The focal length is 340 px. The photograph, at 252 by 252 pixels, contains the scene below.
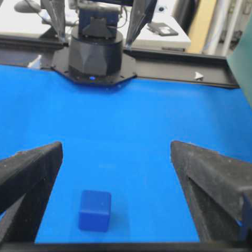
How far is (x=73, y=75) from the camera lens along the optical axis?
746mm

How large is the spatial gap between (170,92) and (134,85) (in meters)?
0.081

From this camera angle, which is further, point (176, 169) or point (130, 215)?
point (130, 215)

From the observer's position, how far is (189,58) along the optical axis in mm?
917

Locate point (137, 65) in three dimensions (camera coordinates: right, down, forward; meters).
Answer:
(0.030, -0.151, 0.858)

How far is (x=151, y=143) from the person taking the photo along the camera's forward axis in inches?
24.43

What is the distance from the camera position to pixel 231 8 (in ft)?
7.691

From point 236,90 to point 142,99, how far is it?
238 mm

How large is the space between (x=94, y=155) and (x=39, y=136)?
0.106 m

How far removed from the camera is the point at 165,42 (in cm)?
113.0

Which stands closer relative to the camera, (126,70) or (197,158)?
(197,158)

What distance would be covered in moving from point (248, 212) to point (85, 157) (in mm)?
496

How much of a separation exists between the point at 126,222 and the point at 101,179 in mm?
87

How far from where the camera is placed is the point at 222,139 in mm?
654

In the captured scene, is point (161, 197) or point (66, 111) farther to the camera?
point (66, 111)

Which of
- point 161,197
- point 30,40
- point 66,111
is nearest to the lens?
point 161,197

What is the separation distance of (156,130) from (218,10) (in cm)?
188.6

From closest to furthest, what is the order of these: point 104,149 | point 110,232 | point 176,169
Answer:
point 176,169
point 110,232
point 104,149

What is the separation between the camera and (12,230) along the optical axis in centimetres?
11.7

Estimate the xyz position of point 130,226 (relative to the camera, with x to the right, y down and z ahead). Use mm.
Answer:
(7, 139, 468)

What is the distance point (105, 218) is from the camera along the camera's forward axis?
0.433 m

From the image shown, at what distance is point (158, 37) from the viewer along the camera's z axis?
1141 mm

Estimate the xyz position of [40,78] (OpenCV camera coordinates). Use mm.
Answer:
(-188, -104, 748)
